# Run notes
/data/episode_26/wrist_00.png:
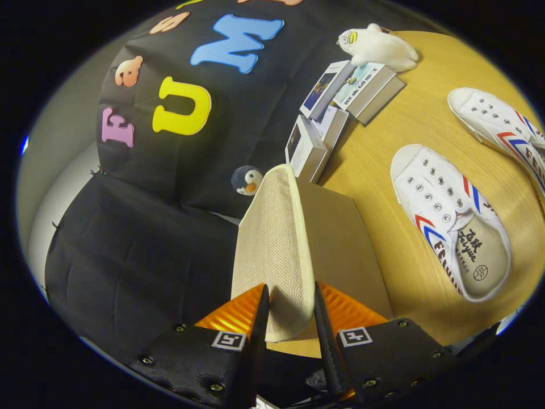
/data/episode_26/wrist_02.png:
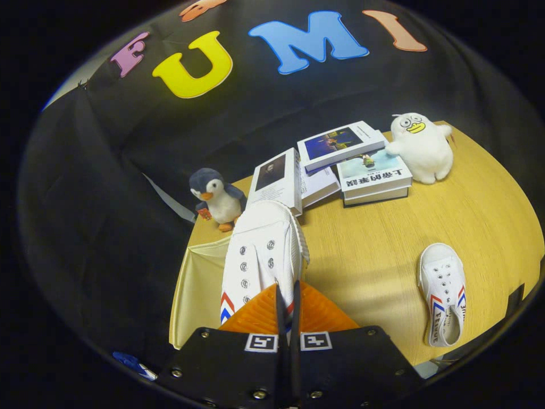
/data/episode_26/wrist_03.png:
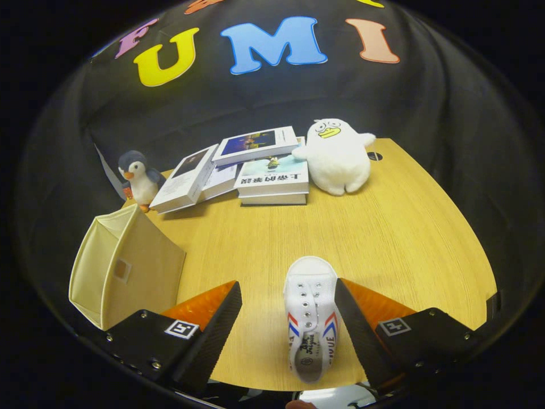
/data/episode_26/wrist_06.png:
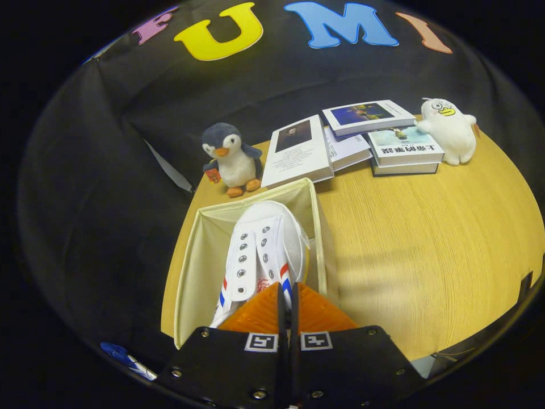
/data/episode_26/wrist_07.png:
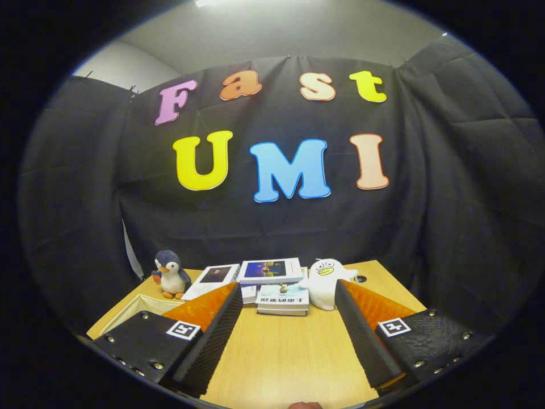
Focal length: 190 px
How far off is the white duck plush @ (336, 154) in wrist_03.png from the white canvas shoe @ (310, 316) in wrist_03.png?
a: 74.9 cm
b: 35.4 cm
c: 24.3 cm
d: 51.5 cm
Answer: b
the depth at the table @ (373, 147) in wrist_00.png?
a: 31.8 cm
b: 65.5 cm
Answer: a
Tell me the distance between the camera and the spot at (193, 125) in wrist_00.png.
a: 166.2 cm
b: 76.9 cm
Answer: b
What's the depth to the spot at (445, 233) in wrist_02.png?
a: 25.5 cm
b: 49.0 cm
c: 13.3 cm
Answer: a
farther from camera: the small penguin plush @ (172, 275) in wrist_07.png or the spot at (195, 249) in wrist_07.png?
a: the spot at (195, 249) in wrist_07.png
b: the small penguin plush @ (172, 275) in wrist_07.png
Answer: a
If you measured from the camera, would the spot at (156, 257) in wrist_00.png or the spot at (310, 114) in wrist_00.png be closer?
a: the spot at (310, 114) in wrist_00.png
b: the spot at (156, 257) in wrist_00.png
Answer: a
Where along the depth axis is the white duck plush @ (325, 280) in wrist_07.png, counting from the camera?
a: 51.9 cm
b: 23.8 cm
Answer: a
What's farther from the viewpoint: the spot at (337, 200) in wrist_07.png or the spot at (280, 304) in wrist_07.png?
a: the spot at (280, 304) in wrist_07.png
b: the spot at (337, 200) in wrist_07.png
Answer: b
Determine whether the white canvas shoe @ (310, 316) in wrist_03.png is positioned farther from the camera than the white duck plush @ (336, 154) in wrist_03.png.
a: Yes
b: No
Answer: b
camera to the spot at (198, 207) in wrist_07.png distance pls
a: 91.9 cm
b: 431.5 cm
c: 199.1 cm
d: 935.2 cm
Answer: a
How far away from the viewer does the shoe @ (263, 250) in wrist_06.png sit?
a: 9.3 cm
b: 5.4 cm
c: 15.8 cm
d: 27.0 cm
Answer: c
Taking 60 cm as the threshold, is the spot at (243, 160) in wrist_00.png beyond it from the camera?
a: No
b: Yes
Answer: b
